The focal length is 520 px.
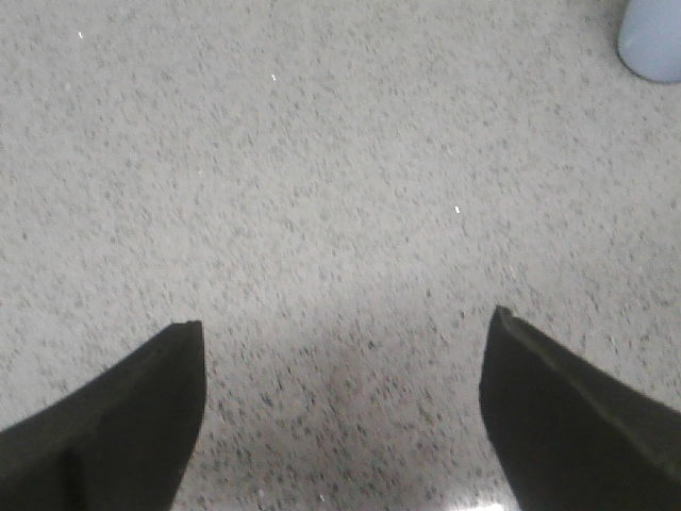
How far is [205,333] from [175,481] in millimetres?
173

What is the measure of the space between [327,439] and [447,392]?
0.062 meters

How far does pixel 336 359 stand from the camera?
0.261 metres

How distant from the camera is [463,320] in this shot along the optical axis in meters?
0.269

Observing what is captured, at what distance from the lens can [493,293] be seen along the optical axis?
27.5 cm

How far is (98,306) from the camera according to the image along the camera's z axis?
273mm

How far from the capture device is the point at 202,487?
23.7 centimetres

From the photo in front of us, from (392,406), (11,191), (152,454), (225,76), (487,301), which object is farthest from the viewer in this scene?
(225,76)

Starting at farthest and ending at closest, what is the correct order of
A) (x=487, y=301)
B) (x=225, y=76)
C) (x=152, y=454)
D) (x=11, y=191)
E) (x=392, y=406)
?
1. (x=225, y=76)
2. (x=11, y=191)
3. (x=487, y=301)
4. (x=392, y=406)
5. (x=152, y=454)

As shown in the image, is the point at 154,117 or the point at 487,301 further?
the point at 154,117

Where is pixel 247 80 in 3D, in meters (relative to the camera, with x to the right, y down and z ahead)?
(-0.060, -0.097, 0.334)

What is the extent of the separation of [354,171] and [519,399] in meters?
0.220

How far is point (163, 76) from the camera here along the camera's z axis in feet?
1.103

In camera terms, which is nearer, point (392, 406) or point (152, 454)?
point (152, 454)

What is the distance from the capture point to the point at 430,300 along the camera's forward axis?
0.273 metres

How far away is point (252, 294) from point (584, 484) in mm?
214

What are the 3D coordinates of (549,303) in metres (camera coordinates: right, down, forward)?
(0.108, 0.037, 0.272)

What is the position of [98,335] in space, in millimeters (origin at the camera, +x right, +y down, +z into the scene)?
(-123, 53, 266)

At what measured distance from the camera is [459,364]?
25.9 cm

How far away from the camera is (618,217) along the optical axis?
29.3cm

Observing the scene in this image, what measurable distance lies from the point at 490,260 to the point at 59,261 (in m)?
0.232

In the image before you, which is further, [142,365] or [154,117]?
[154,117]

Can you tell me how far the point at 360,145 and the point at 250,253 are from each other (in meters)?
0.093
